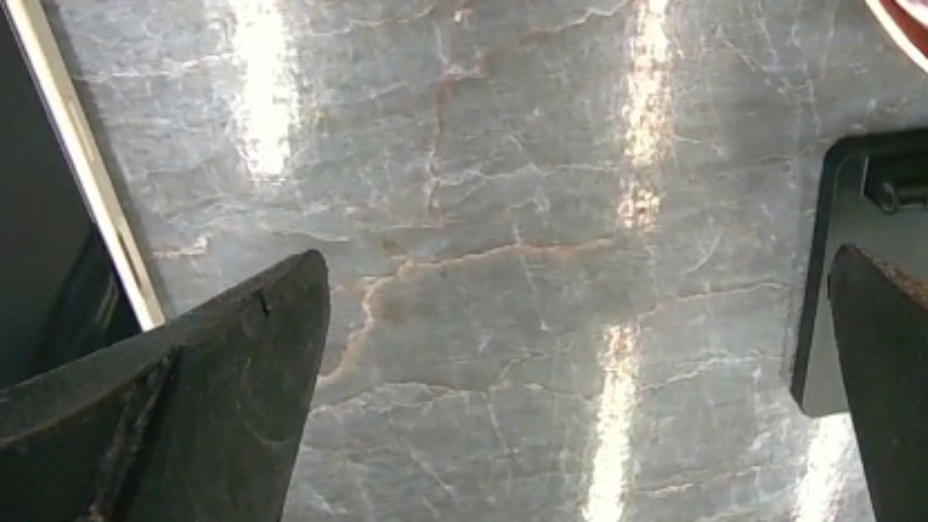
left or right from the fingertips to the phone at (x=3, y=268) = left
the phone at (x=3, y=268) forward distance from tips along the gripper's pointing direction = 4.4 centimetres
